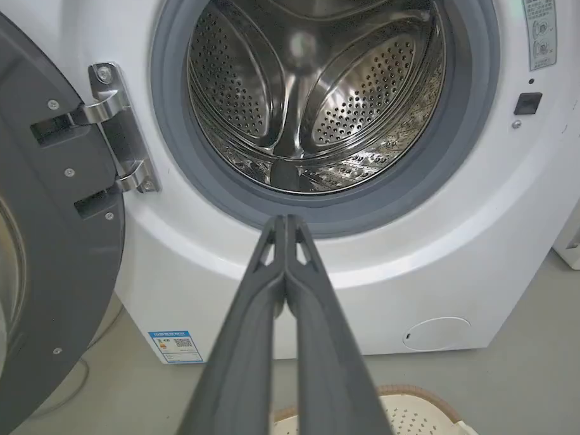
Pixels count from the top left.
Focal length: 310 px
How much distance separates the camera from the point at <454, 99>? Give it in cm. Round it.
33 cm

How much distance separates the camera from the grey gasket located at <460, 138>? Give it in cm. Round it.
33 cm

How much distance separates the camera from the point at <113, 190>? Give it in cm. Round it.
31 cm

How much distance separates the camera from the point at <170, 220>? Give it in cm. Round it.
39 cm

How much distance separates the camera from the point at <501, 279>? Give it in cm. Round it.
44 cm

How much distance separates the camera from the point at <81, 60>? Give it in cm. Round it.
27 cm

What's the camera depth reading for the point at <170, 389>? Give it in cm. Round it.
58 cm

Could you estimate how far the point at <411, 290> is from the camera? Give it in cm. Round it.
45 cm

